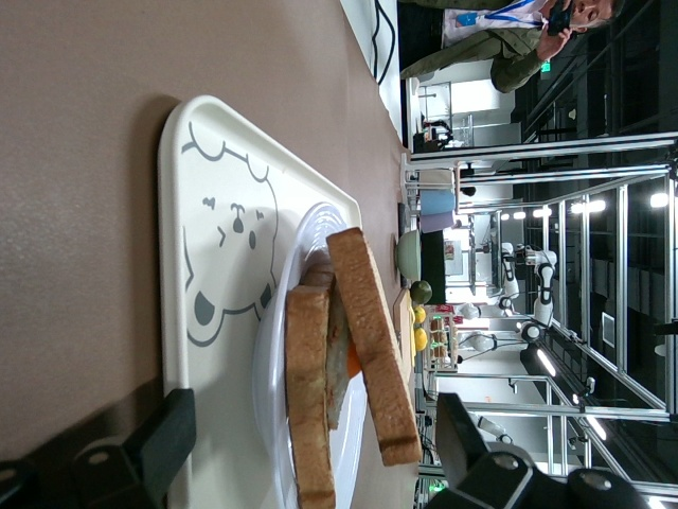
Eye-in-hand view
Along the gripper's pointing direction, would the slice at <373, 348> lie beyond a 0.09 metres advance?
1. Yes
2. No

2

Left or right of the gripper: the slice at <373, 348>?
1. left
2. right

2

